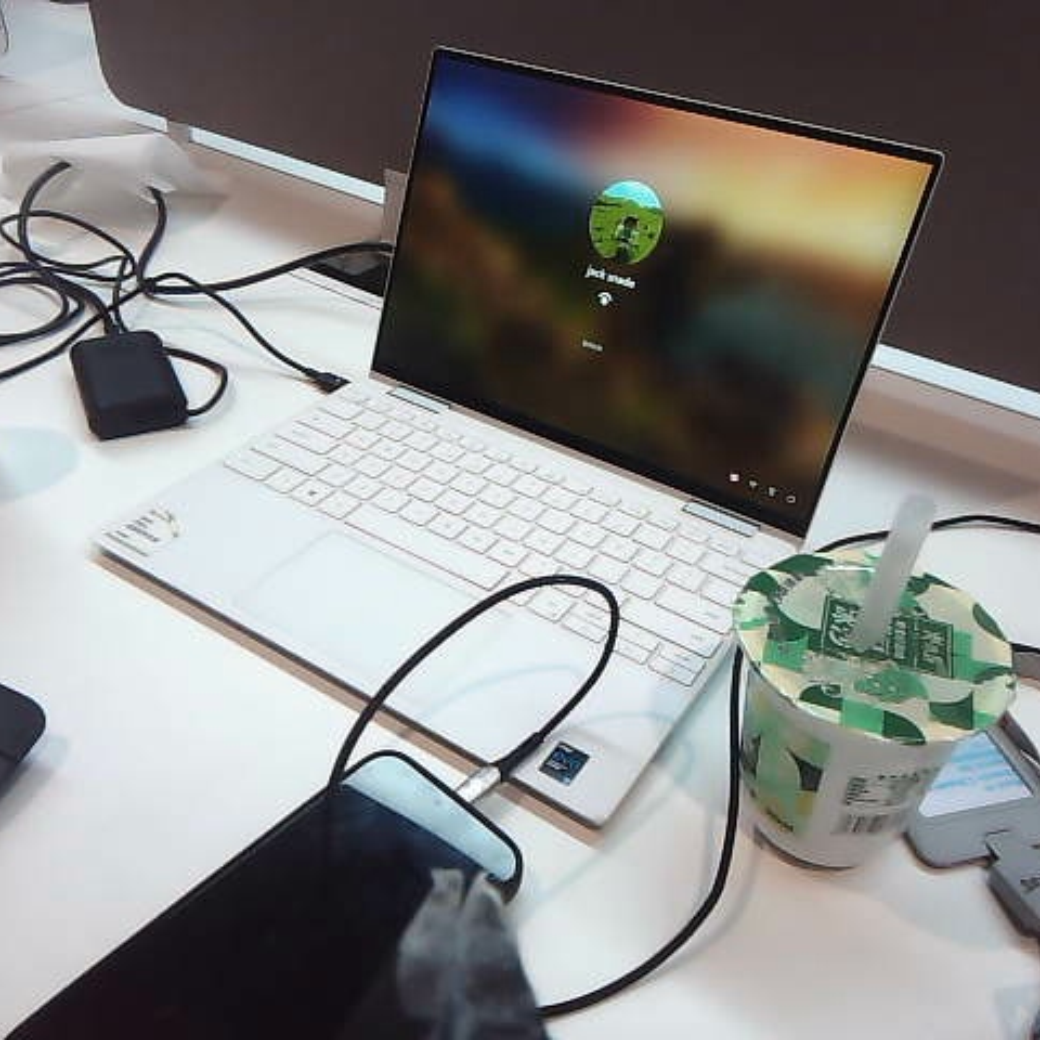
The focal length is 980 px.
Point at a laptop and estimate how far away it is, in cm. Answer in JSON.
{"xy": [638, 293], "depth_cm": 53.6}
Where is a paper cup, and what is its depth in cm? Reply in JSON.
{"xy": [850, 731], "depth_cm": 30.2}
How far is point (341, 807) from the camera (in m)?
0.37
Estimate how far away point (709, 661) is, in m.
0.44
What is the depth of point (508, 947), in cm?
31.6
